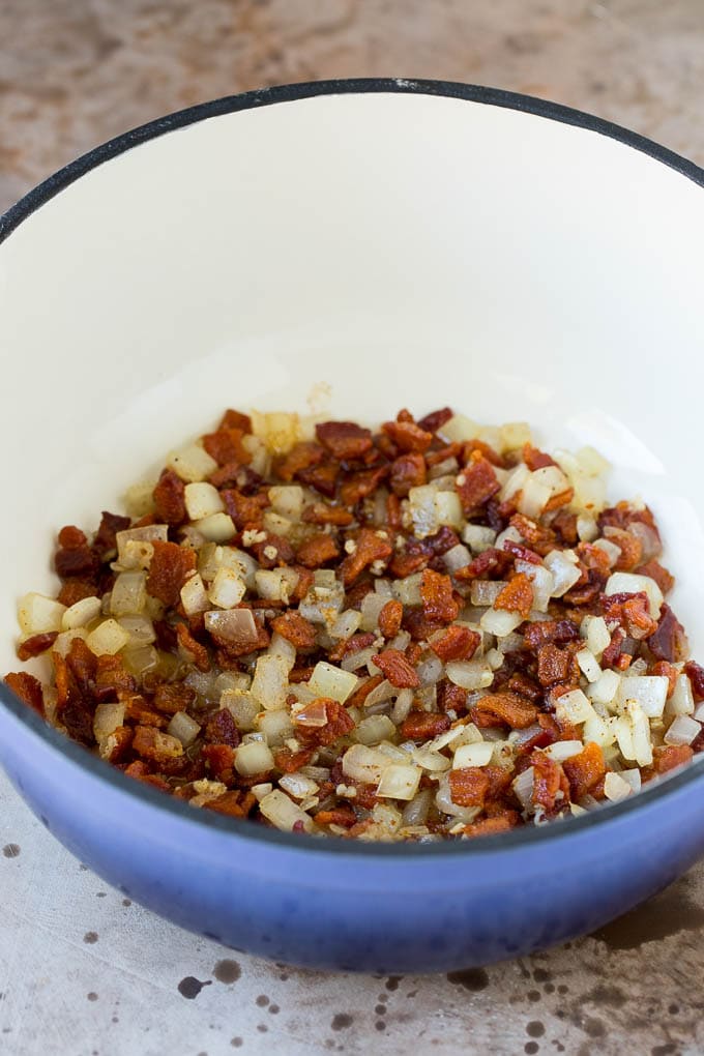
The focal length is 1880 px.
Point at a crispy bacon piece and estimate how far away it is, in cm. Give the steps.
Position in the image: (504, 710)
Opposite edges: (472, 709), (536, 711)
Size in the image = √((536 − 472)² + (711 − 709)²) = 64 px
Real size ≈ 1.9 cm
Distance = focal length × real size ÷ size in the image = 1880 × 1.9 ÷ 64 = 55.8 cm
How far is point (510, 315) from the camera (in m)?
0.66
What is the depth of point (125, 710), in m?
0.55
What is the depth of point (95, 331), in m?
0.62
